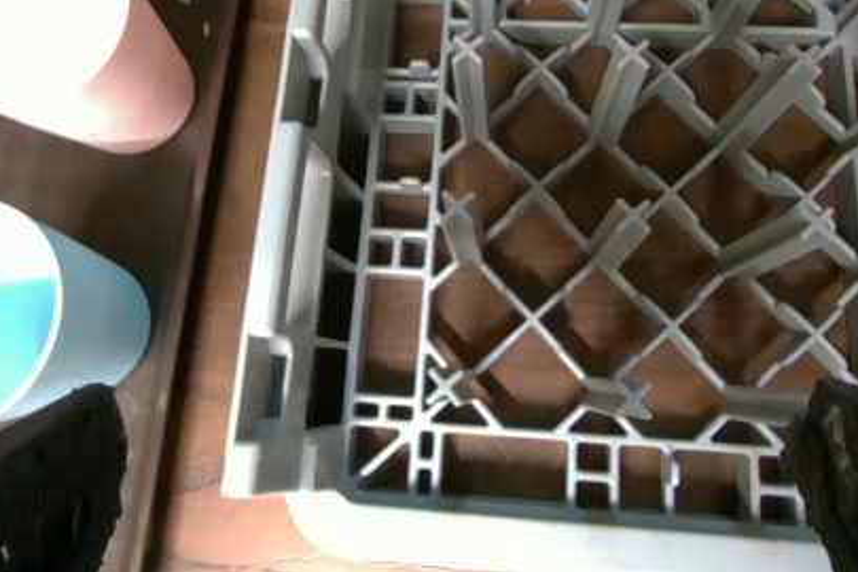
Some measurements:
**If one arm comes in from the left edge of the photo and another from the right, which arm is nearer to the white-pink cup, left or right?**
left

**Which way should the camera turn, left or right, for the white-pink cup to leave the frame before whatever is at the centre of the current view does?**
right

